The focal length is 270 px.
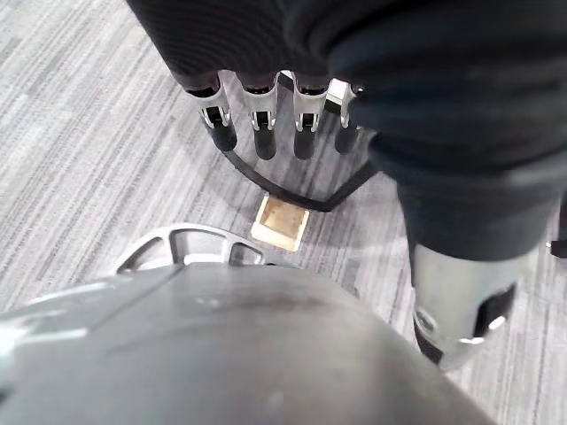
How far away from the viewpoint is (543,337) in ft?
2.02

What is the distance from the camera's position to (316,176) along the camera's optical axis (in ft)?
2.08

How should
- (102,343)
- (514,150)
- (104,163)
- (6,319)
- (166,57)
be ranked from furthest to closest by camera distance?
(104,163) > (6,319) > (102,343) > (166,57) > (514,150)

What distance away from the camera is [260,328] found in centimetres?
13.6

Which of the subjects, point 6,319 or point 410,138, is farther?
point 6,319

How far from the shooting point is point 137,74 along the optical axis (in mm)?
631

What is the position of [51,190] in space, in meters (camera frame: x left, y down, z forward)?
(0.496, -0.060, 0.556)

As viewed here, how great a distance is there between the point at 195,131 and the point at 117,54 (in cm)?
26.3

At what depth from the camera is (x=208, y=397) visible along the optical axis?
0.09 m

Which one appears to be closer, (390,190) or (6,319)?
(6,319)

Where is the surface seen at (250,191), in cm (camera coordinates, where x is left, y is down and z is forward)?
(9.3, -6.5, 61.1)

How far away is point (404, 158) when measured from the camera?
65 mm

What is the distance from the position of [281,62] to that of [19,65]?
853mm

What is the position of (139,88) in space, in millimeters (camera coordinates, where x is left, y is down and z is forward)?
(351, -306, 625)

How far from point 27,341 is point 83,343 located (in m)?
0.03

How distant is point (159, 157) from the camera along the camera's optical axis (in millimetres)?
602

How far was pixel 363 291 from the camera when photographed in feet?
1.90

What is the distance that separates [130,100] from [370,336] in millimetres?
709

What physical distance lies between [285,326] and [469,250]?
9.9cm

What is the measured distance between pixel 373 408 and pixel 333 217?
52.5 cm

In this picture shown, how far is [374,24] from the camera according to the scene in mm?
51

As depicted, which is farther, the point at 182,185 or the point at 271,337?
the point at 182,185

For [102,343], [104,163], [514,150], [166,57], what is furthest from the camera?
[104,163]
